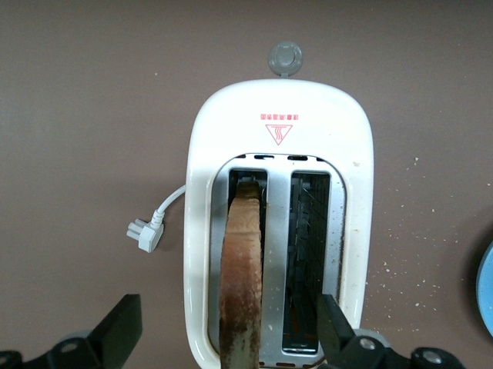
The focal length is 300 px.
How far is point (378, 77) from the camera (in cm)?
33.7
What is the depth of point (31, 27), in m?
0.35
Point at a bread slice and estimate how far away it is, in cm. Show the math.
Pixel: (240, 297)
Edge pixels: (220, 275), (261, 275)
Span in pixels = 261 − 220 = 41 px
True span ≈ 1.8 cm
Depth = focal length × true span ÷ span in pixels = 300 × 1.8 ÷ 41 = 13.2 cm
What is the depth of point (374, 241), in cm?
35.7
